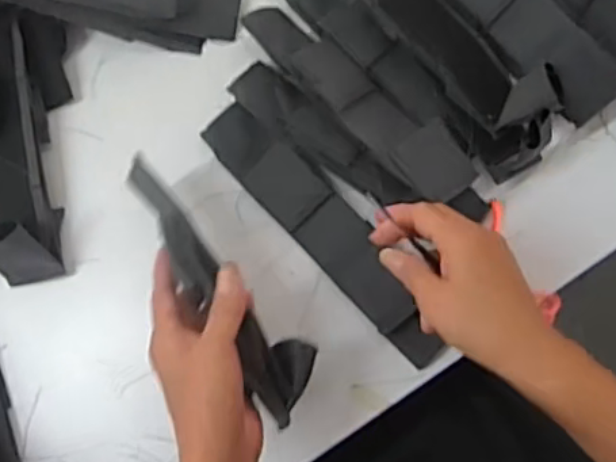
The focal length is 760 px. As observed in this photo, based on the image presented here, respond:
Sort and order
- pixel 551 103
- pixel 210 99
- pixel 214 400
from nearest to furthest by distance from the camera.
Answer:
pixel 214 400 < pixel 551 103 < pixel 210 99

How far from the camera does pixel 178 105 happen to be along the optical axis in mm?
571

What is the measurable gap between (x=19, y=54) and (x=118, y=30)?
74mm

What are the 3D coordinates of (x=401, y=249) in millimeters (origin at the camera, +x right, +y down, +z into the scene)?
(57, 11, 458)

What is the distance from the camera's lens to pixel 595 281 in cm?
124.5

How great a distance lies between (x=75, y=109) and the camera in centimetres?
57.6

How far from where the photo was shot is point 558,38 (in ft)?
1.685

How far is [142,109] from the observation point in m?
0.574

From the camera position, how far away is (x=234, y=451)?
0.425 m

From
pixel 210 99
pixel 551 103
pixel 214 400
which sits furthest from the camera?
pixel 210 99

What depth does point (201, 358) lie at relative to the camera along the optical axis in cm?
42.7

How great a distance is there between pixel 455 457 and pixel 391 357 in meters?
0.102

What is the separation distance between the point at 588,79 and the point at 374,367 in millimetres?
244

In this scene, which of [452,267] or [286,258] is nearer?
[452,267]

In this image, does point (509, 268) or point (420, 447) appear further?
point (420, 447)

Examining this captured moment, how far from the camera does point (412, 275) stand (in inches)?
17.64

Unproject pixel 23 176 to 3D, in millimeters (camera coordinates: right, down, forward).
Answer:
(-205, -39, 552)

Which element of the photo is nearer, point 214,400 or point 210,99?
point 214,400

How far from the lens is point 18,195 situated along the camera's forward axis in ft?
1.808

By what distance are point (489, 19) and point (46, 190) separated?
0.344 metres

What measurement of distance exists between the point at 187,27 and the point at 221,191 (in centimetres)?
13.2

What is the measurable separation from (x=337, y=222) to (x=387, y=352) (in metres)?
0.097

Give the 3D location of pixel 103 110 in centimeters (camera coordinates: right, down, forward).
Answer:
(-15.4, -9.1, 57.5)
